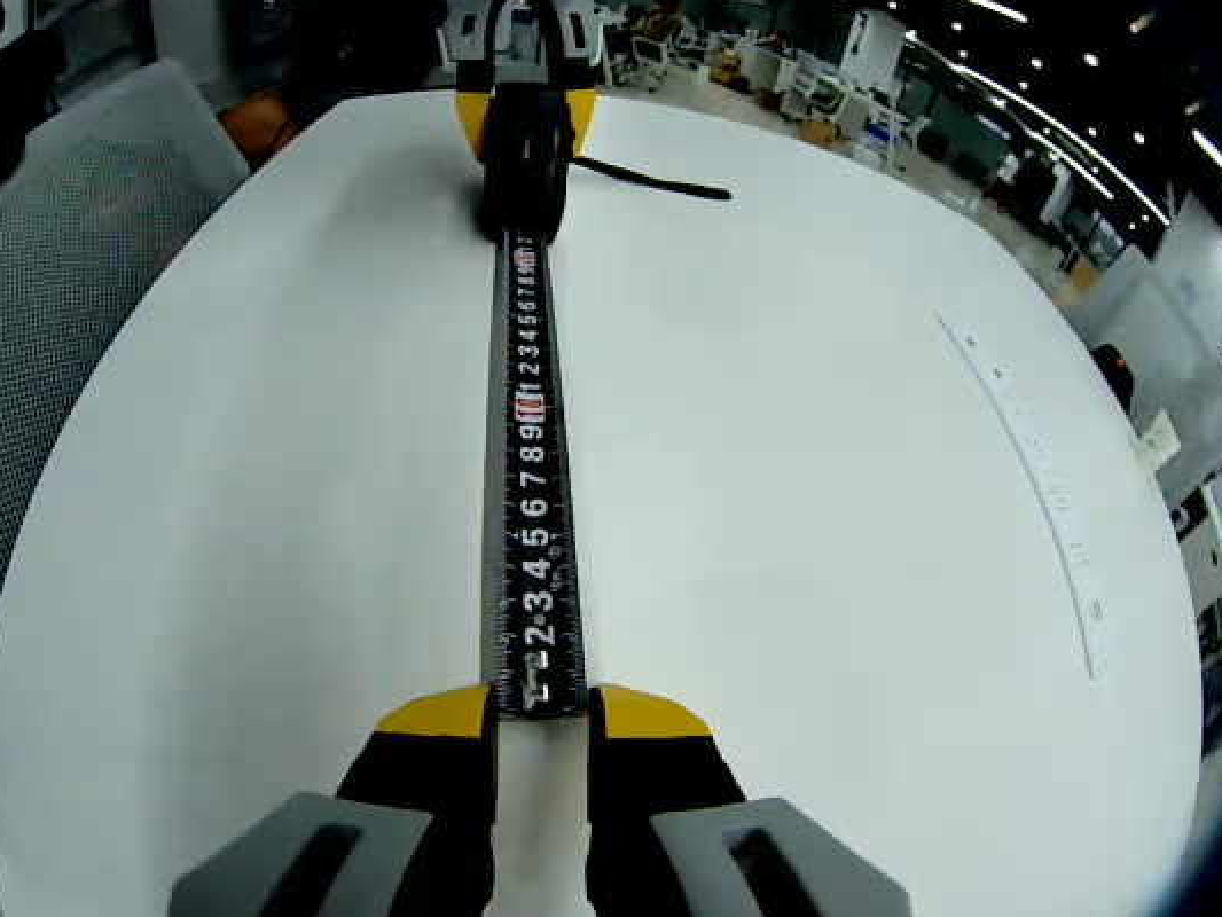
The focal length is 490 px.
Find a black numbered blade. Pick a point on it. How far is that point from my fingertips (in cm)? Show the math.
Where the fingertips would meet: at (560, 670), depth ~ 12.5 cm
Black numbered blade: at (535, 620), depth ~ 12.9 cm
Ahead = object depth - fingertip depth = 12.9 - 12.5 = 0.4 cm
Right of the fingertips ~ -0.7 cm
Down from the fingertips ~ -1.4 cm
Distance = sqrt(ahead**2 + right**2 + down**2) = sqrt(0.4**2 + (-0.7)**2 + (-1.4)**2) = 1.6 cm
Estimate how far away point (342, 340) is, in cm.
20.2
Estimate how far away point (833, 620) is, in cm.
14.7
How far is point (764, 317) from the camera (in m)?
0.243
